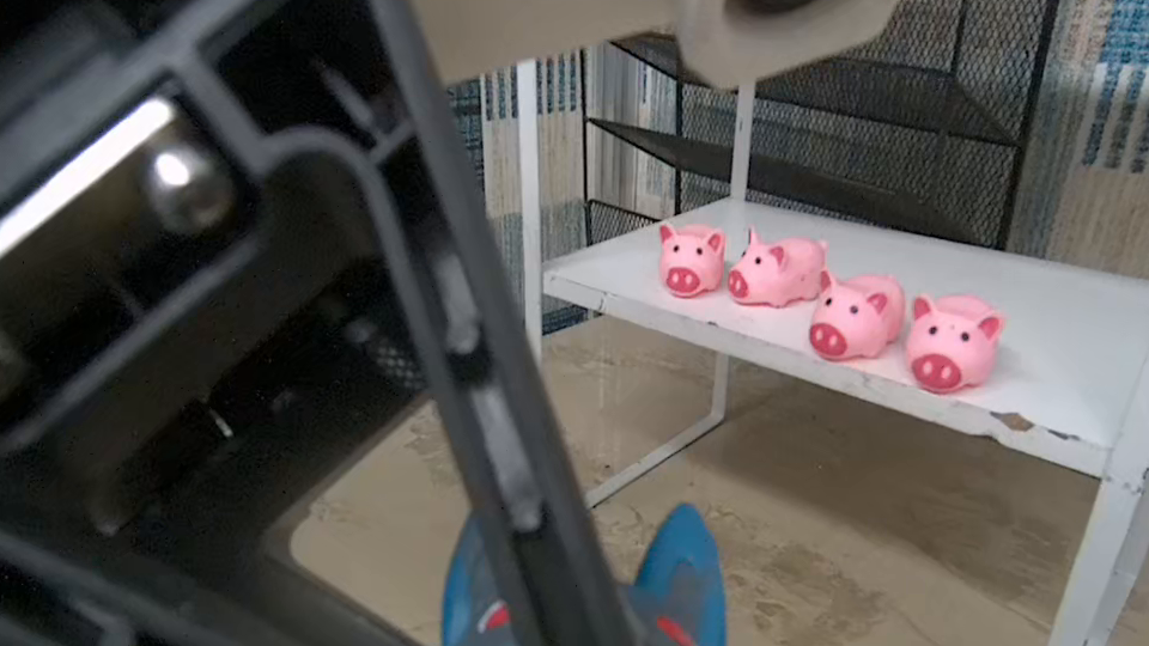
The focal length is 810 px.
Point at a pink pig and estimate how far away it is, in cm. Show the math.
Location: (959, 328)
Opposite edges: (946, 391), (961, 295)
Size in pixels = sqrt((961 - 946)^2 + (391 - 295)^2) = 97 px
True size: about 3.6 cm
Distance = focal length * true size / size in pixels = 810 * 3.6 / 97 = 30.1 cm
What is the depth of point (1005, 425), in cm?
29.3
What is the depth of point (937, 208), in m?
0.614
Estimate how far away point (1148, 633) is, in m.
0.438
